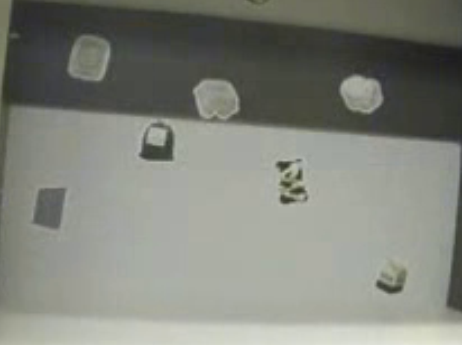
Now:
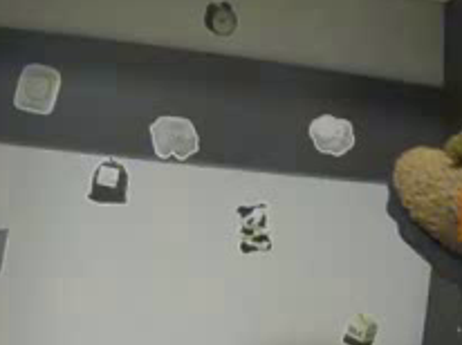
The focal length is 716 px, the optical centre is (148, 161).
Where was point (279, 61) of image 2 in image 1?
[311, 26]
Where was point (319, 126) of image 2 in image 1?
[349, 86]
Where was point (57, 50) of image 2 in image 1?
[105, 22]
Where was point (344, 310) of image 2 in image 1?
[376, 257]
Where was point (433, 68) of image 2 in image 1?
[455, 30]
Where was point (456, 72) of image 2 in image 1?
out of view
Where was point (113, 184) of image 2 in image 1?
[161, 143]
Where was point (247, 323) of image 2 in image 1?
[287, 269]
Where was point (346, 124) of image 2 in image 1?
[374, 83]
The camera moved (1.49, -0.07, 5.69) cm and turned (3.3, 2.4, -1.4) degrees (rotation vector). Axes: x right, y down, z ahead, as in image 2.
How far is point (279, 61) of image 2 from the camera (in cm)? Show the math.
Same point in image 1: (311, 26)
Lens distortion: too large to triangulate
Depth by eye ≈ 65.1 cm
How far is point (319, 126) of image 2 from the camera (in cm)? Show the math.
Same point in image 1: (349, 86)
Lens distortion: too large to triangulate
Depth by eye ≈ 65.4 cm
